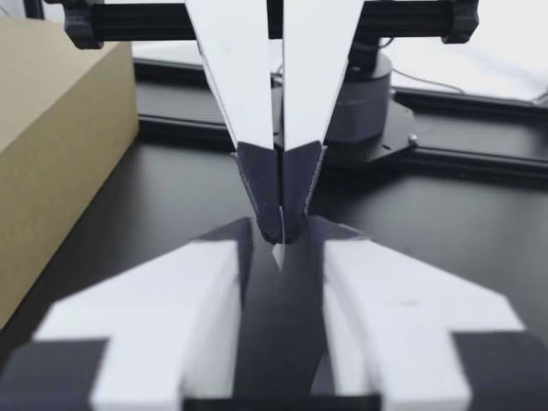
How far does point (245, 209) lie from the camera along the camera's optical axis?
0.54m

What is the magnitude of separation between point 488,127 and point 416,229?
0.26 metres

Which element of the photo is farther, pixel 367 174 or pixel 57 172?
pixel 367 174

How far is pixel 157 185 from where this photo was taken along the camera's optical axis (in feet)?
1.83

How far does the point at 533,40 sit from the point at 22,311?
0.73 meters

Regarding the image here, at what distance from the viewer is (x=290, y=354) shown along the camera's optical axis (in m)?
0.40

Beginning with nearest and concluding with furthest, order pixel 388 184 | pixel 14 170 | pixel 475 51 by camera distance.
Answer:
pixel 14 170, pixel 388 184, pixel 475 51

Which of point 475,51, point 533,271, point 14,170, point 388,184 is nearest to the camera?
point 14,170

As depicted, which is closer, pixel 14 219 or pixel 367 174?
pixel 14 219

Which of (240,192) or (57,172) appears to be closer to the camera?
(57,172)

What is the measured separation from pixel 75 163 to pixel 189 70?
32.8 cm

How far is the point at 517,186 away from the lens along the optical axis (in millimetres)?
596

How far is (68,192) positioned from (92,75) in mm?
107

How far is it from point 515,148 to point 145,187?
1.438ft

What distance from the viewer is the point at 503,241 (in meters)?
0.52

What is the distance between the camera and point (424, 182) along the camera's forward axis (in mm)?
592

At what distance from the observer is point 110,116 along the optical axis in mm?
546

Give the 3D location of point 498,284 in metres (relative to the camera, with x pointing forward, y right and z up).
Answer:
(0.467, 0.178, -0.070)

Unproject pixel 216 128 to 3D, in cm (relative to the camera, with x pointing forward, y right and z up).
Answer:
(63.6, -8.7, 8.6)

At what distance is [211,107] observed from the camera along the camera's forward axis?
27.73 inches

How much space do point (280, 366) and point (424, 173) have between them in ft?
1.01

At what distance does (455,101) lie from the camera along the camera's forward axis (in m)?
0.74

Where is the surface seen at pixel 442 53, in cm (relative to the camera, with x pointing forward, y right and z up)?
(88.5, 24.5, 24.2)
